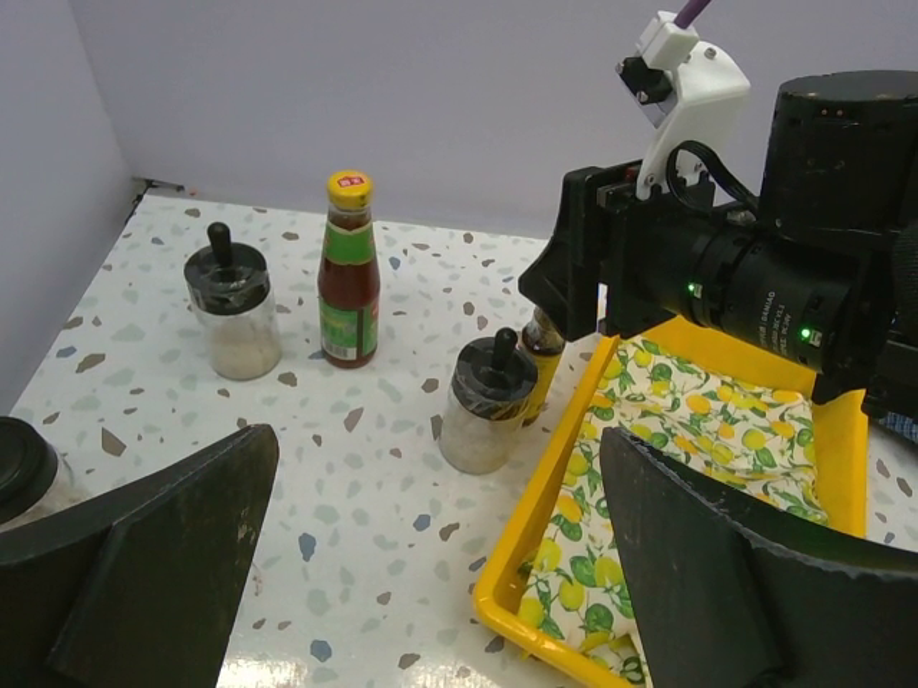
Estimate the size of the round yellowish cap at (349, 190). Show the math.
Physical size ≈ 3.1 cm
Opposite edges: (327, 190), (372, 190)
Size in pixels = 372 - 327 = 45 px
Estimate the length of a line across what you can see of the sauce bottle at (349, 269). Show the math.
Physical size ≈ 4.5 cm
Opposite edges: (320, 269), (377, 269)
Size in pixels = 377 - 320 = 57 px
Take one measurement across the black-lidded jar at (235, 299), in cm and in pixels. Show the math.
Physical size ≈ 6.0 cm
Opposite edges: (194, 310), (271, 291)
Size in pixels = √((271 - 194)² + (310 - 291)²) = 79 px
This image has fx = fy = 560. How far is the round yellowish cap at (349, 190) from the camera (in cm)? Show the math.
Depth = focal length × physical size / size in pixels = 560 × 3.1 / 45 = 38.6 cm
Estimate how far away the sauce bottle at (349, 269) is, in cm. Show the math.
Depth = focal length × physical size / size in pixels = 560 × 4.5 / 57 = 44.2 cm
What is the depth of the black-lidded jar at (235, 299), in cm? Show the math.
Depth = focal length × physical size / size in pixels = 560 × 6.0 / 79 = 42.5 cm
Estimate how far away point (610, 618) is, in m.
0.380
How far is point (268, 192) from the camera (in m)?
0.691
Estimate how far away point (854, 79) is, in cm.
20.6
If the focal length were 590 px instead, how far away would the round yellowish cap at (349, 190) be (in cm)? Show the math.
Depth = focal length × physical size / size in pixels = 590 × 3.1 / 45 = 40.6 cm
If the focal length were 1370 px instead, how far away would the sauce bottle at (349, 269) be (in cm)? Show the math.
Depth = focal length × physical size / size in pixels = 1370 × 4.5 / 57 = 108.2 cm
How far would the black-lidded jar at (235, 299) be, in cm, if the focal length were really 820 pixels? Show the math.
Depth = focal length × physical size / size in pixels = 820 × 6.0 / 79 = 62.3 cm
